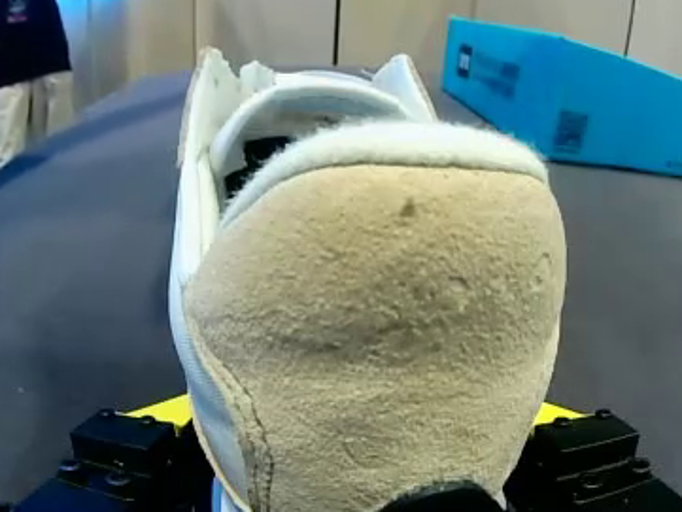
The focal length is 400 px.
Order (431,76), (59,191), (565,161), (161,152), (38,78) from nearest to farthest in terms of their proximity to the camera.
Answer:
(59,191) → (161,152) → (565,161) → (431,76) → (38,78)

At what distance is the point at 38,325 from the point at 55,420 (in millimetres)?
66

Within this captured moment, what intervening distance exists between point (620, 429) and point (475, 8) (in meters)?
1.921

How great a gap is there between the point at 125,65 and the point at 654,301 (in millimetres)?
2276

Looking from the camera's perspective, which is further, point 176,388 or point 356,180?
point 176,388

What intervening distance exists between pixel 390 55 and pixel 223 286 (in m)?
1.756

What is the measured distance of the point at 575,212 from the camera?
0.969ft

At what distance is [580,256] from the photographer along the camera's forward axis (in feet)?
0.790

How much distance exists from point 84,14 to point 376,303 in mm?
2195

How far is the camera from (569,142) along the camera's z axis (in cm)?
38.2

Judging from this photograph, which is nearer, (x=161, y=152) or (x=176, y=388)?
(x=176, y=388)

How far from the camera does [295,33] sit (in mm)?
1532

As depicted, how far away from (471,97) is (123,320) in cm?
55.5

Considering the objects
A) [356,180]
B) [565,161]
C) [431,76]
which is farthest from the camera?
[431,76]

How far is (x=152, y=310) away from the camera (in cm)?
18.4

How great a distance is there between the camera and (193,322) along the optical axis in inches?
2.40

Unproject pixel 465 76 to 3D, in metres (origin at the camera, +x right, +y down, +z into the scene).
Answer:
(0.196, -0.285, 0.564)

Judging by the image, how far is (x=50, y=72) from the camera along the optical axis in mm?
1002

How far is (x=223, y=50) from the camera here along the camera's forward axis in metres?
1.660

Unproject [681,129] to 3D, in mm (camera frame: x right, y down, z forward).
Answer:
(462, -171, 374)

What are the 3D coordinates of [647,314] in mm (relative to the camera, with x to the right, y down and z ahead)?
(188, 38, 190)

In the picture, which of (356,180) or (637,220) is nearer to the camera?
(356,180)

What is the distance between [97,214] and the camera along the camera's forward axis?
26.1 cm
